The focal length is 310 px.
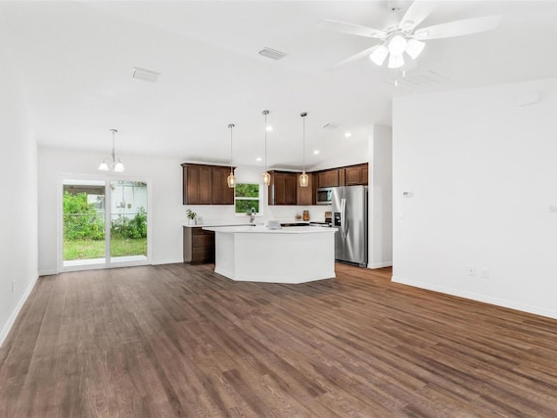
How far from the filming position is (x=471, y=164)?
4.33 metres

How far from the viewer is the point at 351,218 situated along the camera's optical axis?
6956 mm

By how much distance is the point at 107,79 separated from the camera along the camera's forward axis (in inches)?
151

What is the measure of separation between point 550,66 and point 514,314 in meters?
2.83

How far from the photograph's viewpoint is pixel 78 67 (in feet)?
11.5

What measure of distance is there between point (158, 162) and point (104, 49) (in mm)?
4046

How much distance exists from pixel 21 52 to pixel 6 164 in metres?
1.18

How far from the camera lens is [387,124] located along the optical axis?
6537mm

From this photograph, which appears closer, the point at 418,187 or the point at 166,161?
the point at 418,187

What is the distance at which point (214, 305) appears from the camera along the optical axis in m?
4.02

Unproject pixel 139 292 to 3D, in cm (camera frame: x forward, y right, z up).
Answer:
(470, -212, -127)

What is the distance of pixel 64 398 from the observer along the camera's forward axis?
2.05 m

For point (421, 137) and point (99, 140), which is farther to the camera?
point (99, 140)

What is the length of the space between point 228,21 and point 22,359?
346 centimetres

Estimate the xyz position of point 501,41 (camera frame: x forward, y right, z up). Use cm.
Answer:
(318, 223, 168)

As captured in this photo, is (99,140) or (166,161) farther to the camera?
(166,161)

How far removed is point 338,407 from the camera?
1982 millimetres

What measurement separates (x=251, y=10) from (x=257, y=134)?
363 cm

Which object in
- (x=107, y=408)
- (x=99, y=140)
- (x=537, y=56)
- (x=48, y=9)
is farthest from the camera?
(x=99, y=140)

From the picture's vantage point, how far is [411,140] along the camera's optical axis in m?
5.01

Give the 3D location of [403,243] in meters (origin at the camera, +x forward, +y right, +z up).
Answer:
(5.17, 2.05, -0.56)

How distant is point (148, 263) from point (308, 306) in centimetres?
448

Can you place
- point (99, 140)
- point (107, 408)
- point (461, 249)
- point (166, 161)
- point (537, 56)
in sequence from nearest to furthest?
point (107, 408) → point (537, 56) → point (461, 249) → point (99, 140) → point (166, 161)
